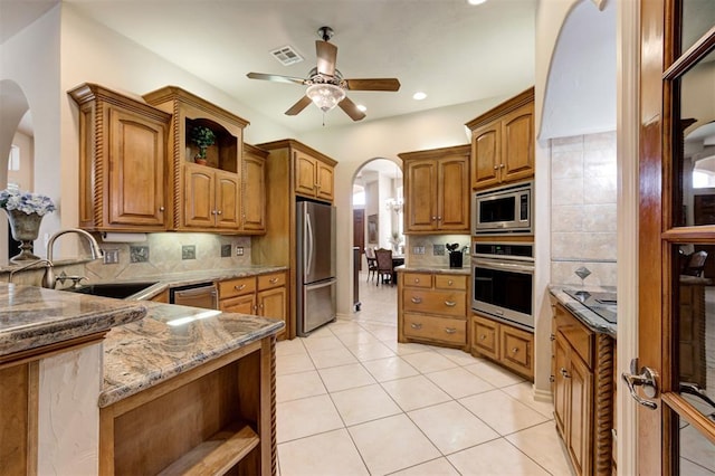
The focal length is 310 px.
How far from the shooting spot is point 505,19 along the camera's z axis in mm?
2541

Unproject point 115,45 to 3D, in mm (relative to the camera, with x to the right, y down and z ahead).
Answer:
(-2106, -1678, 2691)

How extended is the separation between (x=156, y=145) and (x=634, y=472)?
3452 mm

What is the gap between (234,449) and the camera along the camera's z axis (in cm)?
93

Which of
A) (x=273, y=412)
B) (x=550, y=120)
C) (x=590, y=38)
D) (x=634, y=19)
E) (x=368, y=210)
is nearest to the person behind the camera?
(x=634, y=19)

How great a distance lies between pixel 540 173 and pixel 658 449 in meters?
2.03

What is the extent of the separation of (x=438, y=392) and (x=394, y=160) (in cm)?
312

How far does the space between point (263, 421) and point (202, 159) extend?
9.40 ft

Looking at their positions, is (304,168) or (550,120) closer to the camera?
(550,120)

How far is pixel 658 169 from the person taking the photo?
69 centimetres

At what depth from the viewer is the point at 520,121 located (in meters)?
2.61

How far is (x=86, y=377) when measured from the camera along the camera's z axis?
0.56 m

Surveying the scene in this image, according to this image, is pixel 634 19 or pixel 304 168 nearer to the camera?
pixel 634 19

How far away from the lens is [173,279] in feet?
8.96

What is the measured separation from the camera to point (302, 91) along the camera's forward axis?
12.4ft

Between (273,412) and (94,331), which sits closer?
(94,331)

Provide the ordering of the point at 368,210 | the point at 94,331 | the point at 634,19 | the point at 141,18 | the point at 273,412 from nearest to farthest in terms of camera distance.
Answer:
1. the point at 94,331
2. the point at 634,19
3. the point at 273,412
4. the point at 141,18
5. the point at 368,210

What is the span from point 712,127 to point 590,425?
1.29 m

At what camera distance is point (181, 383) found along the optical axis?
0.79 meters

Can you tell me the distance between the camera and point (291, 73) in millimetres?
3367

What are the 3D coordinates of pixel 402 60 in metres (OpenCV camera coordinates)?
(0.46, -1.80, 3.15)

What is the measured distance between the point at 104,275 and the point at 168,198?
0.81 metres

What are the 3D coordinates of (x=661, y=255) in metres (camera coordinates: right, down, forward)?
(0.67, 0.04, 0.68)
